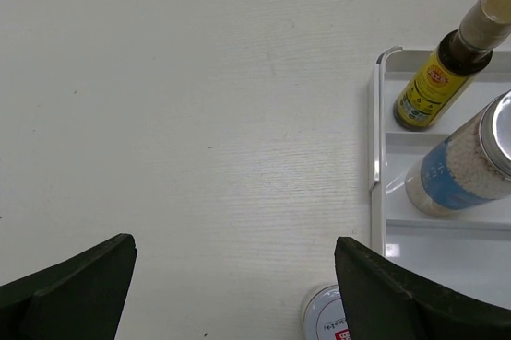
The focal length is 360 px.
Distance from the fingertips to the jar: 163 mm.
The left-right offset of the tray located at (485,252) with respect to the end effector is 226 mm to the right.
The range from the camera to the tray is 331 mm.
